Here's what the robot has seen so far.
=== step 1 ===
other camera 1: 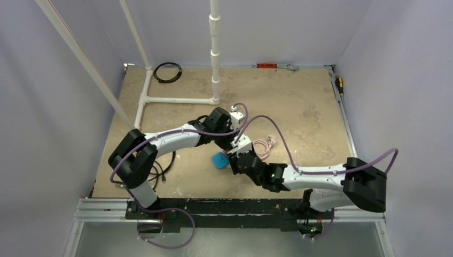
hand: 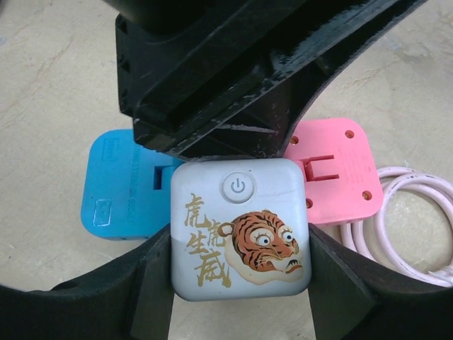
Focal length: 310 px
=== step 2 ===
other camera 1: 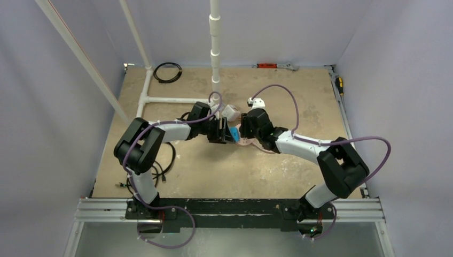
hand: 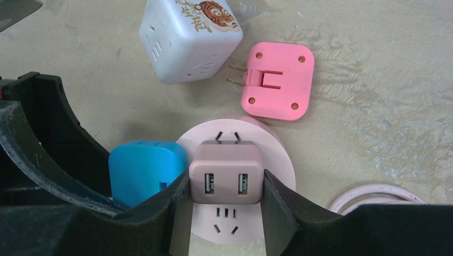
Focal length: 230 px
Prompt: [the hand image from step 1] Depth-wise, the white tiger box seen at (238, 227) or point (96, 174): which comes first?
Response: the white tiger box seen at (238, 227)

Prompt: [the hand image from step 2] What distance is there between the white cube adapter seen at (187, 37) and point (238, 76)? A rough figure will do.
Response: 0.08m

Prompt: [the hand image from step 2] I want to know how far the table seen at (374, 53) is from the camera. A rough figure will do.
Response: 0.20m

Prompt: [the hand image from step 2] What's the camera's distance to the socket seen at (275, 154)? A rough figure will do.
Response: 0.16m

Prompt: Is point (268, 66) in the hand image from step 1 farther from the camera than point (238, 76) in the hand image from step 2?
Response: no

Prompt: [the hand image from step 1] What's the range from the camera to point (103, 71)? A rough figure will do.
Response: 0.25m

